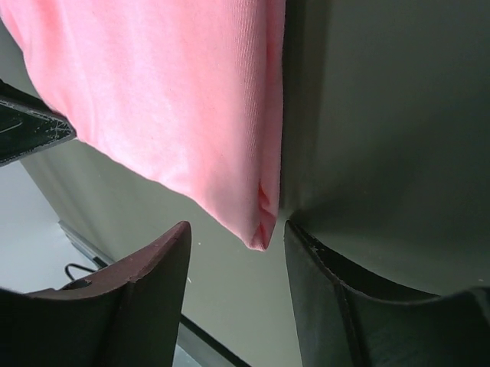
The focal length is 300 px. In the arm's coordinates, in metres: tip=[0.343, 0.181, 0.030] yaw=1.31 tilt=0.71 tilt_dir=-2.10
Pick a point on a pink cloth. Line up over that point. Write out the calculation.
Pink cloth: pixel (169, 84)
Going straight down, the gripper lands at: (237, 226)
Error right in the picture ≈ -0.041 m
Error up in the picture ≈ 0.060 m
Picture right, in the arm's axes = (cos(yaw), sin(yaw)) = (cos(1.31), sin(1.31)) = (0.258, 0.966)
Picture up, in the arm's axes = (-sin(yaw), cos(yaw)) = (-0.966, 0.258)
Move = error right * picture right + error up * picture up = -0.041 * (0.258, 0.966) + 0.060 * (-0.966, 0.258) = (-0.069, -0.024) m
Goal = tip + move = (0.343, 0.181) + (-0.069, -0.024) = (0.274, 0.157) m
Distance to move = sqrt((-0.069)^2 + (-0.024)^2) = 0.073 m
Lined up before moving (within 0.02 m)? 0.073 >= 0.02, so no
